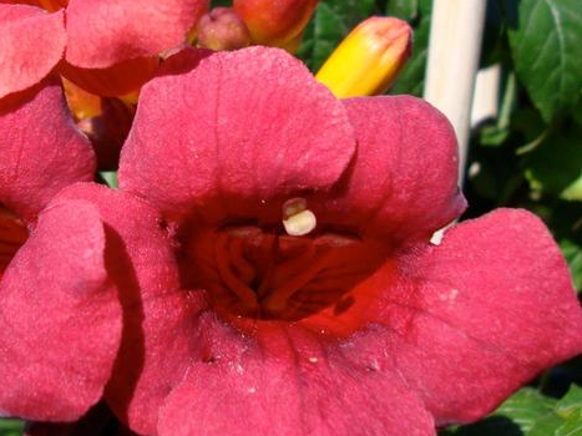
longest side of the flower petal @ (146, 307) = 4 centimeters
